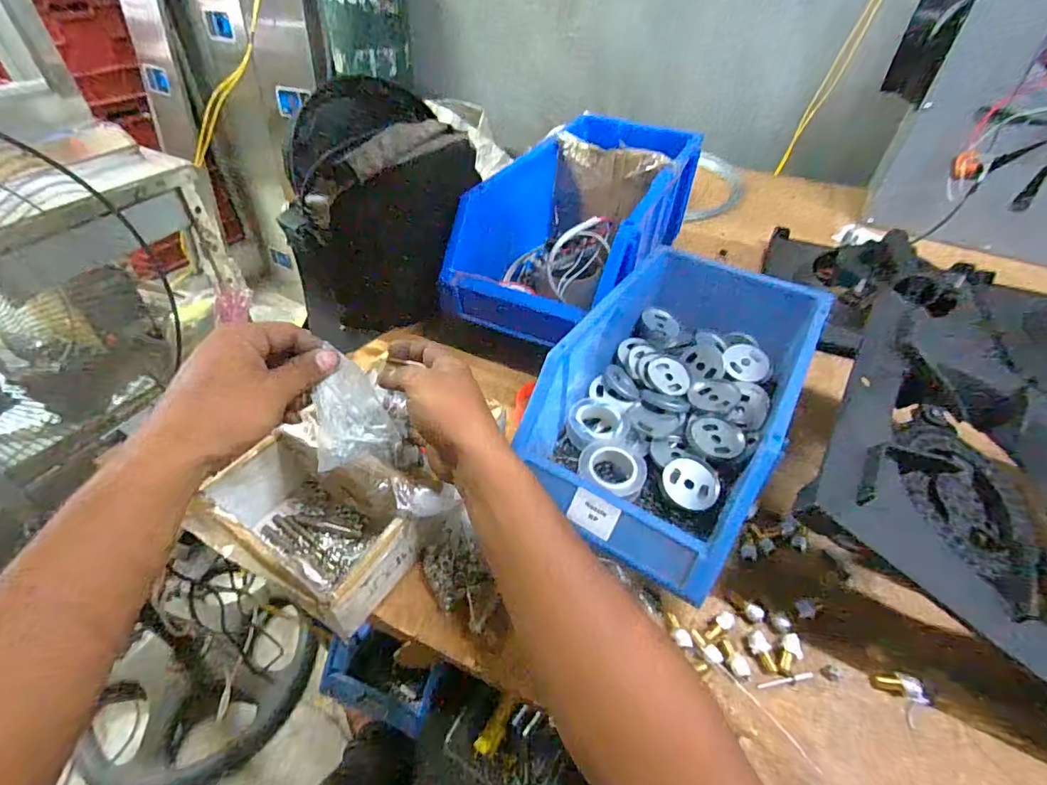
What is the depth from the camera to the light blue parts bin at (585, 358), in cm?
48.7
